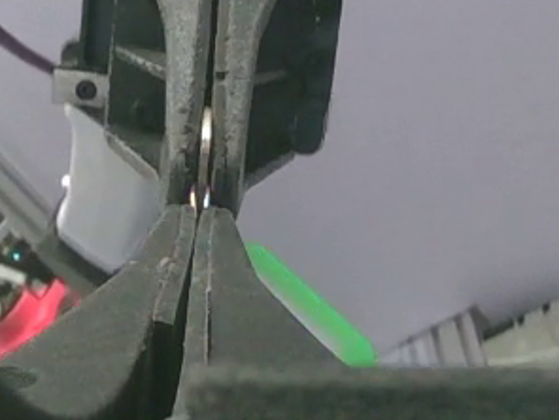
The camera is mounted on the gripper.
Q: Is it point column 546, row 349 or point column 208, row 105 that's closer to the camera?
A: point column 208, row 105
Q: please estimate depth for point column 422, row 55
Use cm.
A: about 76.9 cm
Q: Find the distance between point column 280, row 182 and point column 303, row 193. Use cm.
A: about 2.7 cm
